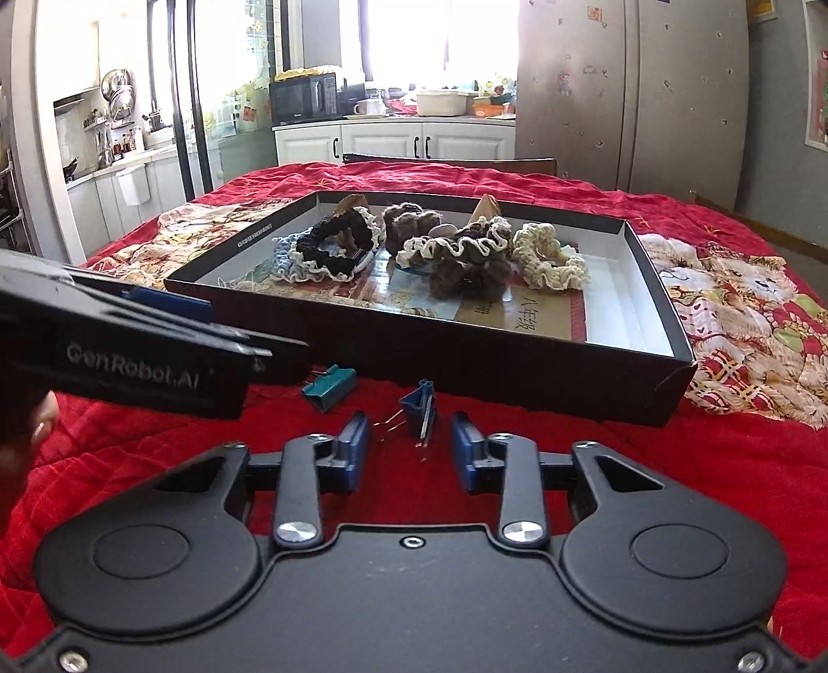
The blue binder clip at (331,384) is roughly 2.8 cm across.
Comparing how far the microwave at (306,97) and the box at (625,367) are from the camera, the nearer is the box.
Of the blue binder clip at (331,384) and the black scrunchie at (309,244), the one farther from the camera is the black scrunchie.
